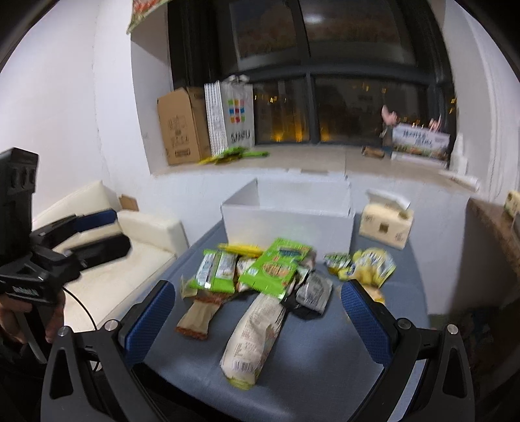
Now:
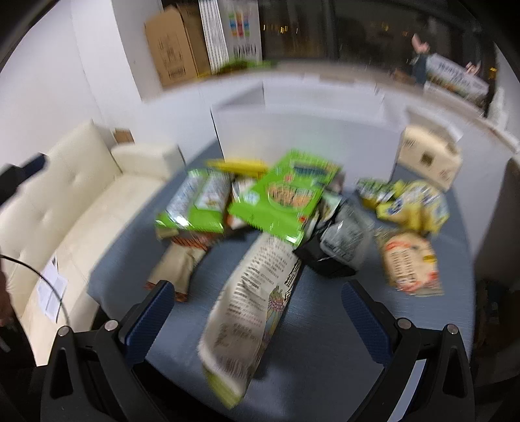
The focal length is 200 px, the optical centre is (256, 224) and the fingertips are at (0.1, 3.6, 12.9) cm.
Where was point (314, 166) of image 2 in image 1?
[292, 249]
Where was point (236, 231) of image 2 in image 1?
[241, 293]
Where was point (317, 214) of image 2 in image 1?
[294, 280]
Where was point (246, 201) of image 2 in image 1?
[249, 273]
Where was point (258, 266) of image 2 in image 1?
[258, 311]
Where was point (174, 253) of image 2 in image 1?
[197, 307]
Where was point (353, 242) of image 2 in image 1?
[317, 294]
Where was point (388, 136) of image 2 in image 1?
[345, 222]
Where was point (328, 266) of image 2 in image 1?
[303, 311]
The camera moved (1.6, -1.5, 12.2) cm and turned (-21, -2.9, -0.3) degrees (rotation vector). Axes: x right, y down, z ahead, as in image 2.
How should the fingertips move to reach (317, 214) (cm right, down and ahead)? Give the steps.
In image 1: (294, 280)
Lens distortion: small
Corrected for the turn = (294, 280) rotated by (21, 2.9, 0.3) degrees = (303, 206)
Shift in x = 303 - 317 = -14 px
Pixels from centre = 303 - 256 = 47 px
Depth = (focal length · move right - pixels from centre · move ahead) / shift = (200 · 1.6 - 47 · 12.2) / (-14) = (320 - 573.4) / (-14) = -253.4 / (-14) = 18.1 cm
Right of the camera ≈ 5.8 cm
Down from the camera ≈ -1.0 cm
From the fingertips = (right, down, depth) - fingertips = (5.8, -1.0, 18.1) - (0.1, 3.6, 12.9) = (5.7, -4.6, 5.2) cm
Between the fingers? no
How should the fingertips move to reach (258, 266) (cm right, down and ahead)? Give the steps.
In image 1: (258, 311)
Lens distortion: too large to triangulate
Depth ≈ 16.6 cm
Right of the camera = (x - centre x) · depth / focal length = (258 - 256) · 16.6 / 200 = 0.2 cm
Down from the camera = (y - centre y) · depth / focal length = (266 - 224) · 16.6 / 200 = 3.5 cm
From the fingertips = (right, down, depth) - fingertips = (0.2, 3.5, 16.6) - (0.1, 3.6, 12.9) = (0.1, -0.1, 3.7) cm
Between the fingers? no
